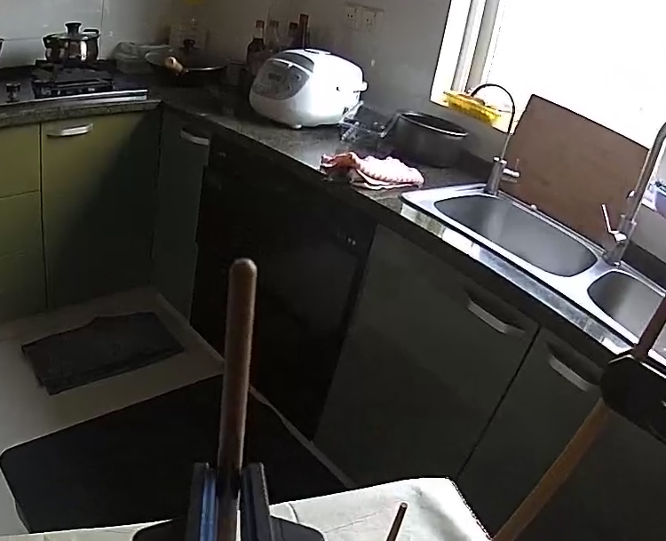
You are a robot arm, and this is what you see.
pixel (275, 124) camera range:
1.50 m
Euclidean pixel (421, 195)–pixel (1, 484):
1.25 m
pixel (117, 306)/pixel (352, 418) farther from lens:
Pixel (117, 306)
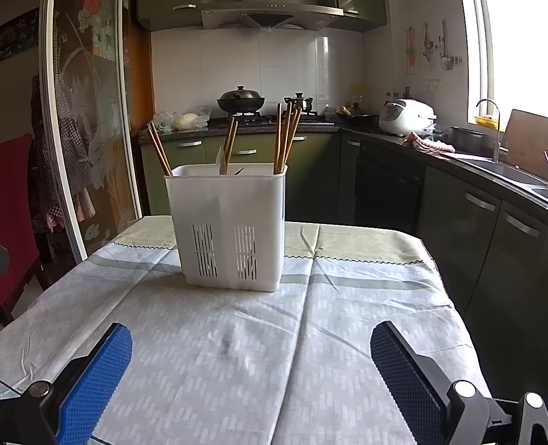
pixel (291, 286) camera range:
0.39 m
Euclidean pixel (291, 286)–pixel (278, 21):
2.03 m
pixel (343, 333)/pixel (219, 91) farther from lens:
Pixel (219, 91)
